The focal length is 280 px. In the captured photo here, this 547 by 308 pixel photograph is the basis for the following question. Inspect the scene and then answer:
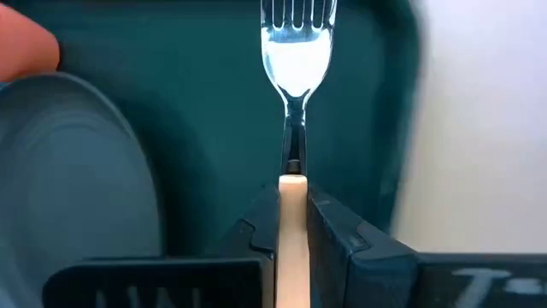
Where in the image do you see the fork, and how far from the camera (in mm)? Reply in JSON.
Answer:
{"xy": [294, 51], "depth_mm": 116}

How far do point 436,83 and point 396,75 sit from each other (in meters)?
0.025

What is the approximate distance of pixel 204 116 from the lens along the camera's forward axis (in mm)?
228

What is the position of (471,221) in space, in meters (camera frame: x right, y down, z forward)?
(0.124, 0.043, 0.173)

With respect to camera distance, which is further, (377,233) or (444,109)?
(444,109)

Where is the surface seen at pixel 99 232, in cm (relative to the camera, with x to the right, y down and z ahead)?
(-16.3, 7.5, 26.2)

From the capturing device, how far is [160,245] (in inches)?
9.25

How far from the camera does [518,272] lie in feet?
0.119

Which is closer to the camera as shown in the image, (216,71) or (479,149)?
(479,149)

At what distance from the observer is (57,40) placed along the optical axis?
0.275 m

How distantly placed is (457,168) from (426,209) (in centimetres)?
3.2

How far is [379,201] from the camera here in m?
0.186

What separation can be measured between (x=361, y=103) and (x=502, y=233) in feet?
0.380

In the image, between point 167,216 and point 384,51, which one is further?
point 167,216

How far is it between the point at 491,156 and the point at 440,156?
0.091 feet

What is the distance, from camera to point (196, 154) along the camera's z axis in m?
0.231

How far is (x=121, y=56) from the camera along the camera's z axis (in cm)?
25.2

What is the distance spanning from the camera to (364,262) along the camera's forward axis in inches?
2.28
